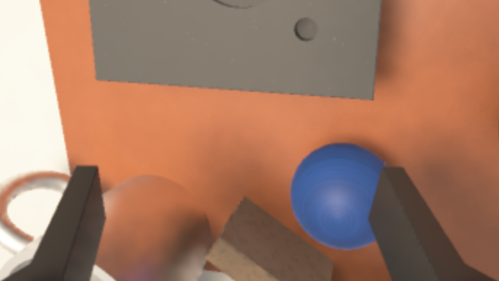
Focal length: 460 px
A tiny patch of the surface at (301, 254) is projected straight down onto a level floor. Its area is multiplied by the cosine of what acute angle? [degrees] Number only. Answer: 90
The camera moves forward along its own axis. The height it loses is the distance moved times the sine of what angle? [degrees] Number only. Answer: 64
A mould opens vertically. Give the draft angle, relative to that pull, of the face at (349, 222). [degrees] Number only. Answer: 79
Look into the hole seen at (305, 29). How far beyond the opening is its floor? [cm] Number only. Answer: 0.6
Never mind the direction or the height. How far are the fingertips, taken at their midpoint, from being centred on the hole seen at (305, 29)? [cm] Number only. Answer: 4.4
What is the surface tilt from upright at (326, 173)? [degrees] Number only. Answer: 41
